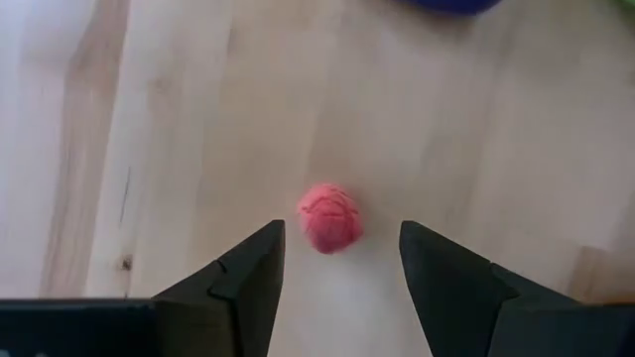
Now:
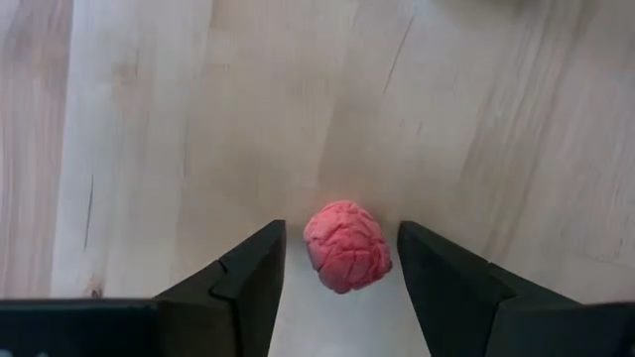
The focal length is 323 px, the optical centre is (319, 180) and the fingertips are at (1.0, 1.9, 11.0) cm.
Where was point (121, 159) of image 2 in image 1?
[153, 153]
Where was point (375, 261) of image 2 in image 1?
[349, 226]
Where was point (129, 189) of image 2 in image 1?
[158, 179]
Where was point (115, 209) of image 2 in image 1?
[146, 196]
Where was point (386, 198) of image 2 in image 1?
[360, 182]
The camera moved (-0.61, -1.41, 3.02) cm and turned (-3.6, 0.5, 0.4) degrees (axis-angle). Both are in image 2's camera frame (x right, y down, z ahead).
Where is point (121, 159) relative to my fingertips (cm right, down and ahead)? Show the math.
Same point in image 1: (153, 153)
Lens distortion: small
Corrected for the turn = (153, 153) rotated by (3.6, -0.5, -0.4) degrees = (148, 133)
Parallax in x = 148 - 121 = 27 px
Pixels from centre = 148 - 319 = -171 px
Depth = (focal length * move right - pixels from centre * move ahead) / parallax = (323 * (-0.61) - (-171) * 3.02) / 27 = (-197.03 - (-516.42)) / 27 = 319.39 / 27 = 11.8 cm
Right of the camera = (x - centre x) * depth / focal length = (121 - 319) * 11.8 / 323 = -7.2 cm
Down from the camera = (y - centre y) * depth / focal length = (159 - 180) * 11.8 / 323 = -0.8 cm
Offset = (right, down, depth) - fingertips = (-7.2, -0.8, 11.8) - (1.0, 1.9, 11.0) = (-8.2, -2.7, 0.8) cm
Would the fingertips close on that exact spot? no
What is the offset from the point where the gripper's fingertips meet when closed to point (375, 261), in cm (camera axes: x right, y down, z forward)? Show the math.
Same point in image 1: (349, 226)
Lens distortion: small
Corrected for the turn = (349, 226) rotated by (3.6, -0.5, -0.4) degrees = (346, 205)
Parallax in y = 205 - 261 = -56 px
Pixels from centre = 205 - 180 = 25 px
Depth = (focal length * move down - pixels from centre * move ahead) / parallax = (323 * (-1.41) - 25 * 3.02) / (-56) = (-455.43 - 75.5) / (-56) = -530.93 / (-56) = 9.5 cm
Right of the camera = (x - centre x) * depth / focal length = (375 - 319) * 9.5 / 323 = 1.6 cm
Down from the camera = (y - centre y) * depth / focal length = (261 - 180) * 9.5 / 323 = 2.4 cm
Offset = (right, down, depth) - fingertips = (1.6, 2.4, 9.5) - (1.0, 1.9, 11.0) = (0.6, 0.5, -1.5) cm
Would the fingertips close on that exact spot? yes
